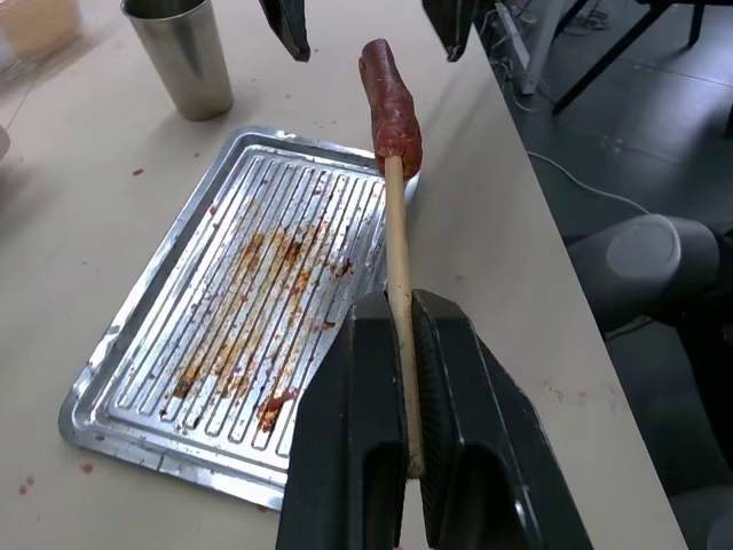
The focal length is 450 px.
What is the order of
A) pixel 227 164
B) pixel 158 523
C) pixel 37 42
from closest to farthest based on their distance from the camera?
pixel 158 523 < pixel 227 164 < pixel 37 42

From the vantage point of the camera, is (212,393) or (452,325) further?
(212,393)

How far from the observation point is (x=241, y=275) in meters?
0.257

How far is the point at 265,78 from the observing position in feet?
1.222

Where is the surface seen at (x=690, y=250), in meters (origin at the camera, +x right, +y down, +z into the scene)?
(0.269, -0.020, 0.372)

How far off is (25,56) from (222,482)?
0.403 meters

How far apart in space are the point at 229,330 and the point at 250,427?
0.054 meters

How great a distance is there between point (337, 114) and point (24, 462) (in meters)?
0.281

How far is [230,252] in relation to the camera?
0.875 feet

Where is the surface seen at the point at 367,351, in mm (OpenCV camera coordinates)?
(0, 12, 70)

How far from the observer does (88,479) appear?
202 mm

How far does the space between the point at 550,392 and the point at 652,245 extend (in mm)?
251

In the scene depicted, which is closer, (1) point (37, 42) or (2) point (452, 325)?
(2) point (452, 325)

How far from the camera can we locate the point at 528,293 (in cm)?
23.7

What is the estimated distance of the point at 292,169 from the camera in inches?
11.98

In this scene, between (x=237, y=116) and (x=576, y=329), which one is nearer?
(x=576, y=329)

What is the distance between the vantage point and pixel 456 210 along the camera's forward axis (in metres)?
0.274

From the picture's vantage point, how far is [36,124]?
0.355 metres

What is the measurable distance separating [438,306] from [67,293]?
0.259 metres

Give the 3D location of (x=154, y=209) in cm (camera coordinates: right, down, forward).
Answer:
(-13.9, -4.3, 29.7)

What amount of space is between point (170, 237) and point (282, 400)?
127mm

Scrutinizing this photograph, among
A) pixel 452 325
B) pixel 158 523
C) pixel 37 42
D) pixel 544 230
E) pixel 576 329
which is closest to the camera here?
pixel 452 325

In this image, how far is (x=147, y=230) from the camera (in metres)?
0.287
